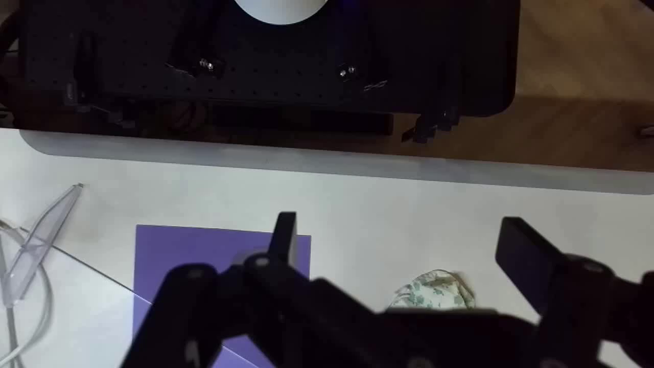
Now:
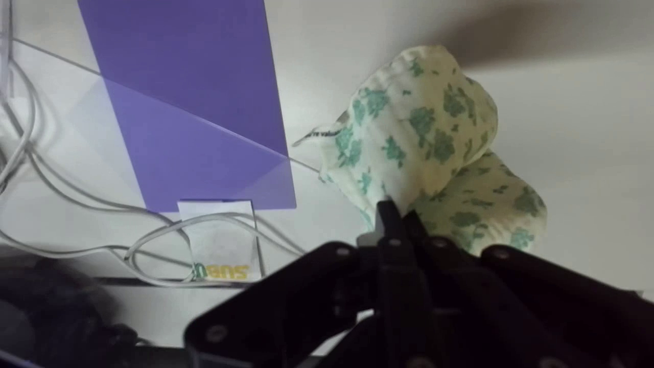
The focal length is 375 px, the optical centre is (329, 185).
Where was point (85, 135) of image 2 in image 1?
[88, 347]
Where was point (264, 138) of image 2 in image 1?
out of view
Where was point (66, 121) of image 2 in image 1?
[73, 331]
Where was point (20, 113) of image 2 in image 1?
[26, 319]
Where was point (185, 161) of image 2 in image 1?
out of view
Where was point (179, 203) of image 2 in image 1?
out of view
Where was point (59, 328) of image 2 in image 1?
out of view
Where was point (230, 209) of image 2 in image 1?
out of view
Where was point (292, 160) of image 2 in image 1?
out of view
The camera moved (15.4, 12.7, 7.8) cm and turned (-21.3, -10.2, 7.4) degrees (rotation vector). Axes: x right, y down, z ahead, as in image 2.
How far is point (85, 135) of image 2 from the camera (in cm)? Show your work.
Same point in image 1: (88, 347)
Lens distortion: small
Corrected for the turn = (88, 347) rotated by (21.3, 10.2, -7.4) degrees = (200, 212)
Shift in x = 200 - 85 = 115 px
Pixels from centre = 200 - 329 = -129 px
Depth = (focal length × move right - pixels from centre × move ahead) / shift = (375 × 15.4 - (-129) × 7.8) / 115 = (5775 - (-1006.2)) / 115 = 6781.2 / 115 = 59.0 cm
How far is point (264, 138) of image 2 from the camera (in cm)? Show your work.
Same point in image 1: out of view, so can't triangulate
Depth by eye ≈ 54.9 cm
